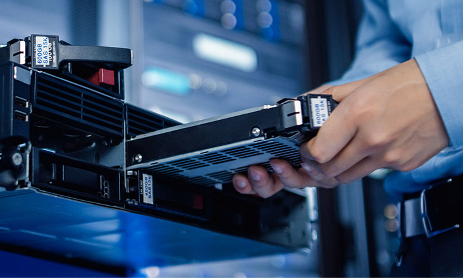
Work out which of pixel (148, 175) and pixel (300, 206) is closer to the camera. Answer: pixel (148, 175)
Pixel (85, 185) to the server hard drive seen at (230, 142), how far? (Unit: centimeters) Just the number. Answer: 10.9
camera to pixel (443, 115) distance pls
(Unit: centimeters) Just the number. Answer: 54.1
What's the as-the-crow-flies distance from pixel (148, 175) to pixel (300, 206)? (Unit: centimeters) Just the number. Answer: 21.6
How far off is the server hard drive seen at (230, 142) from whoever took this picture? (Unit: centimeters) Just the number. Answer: 55.5
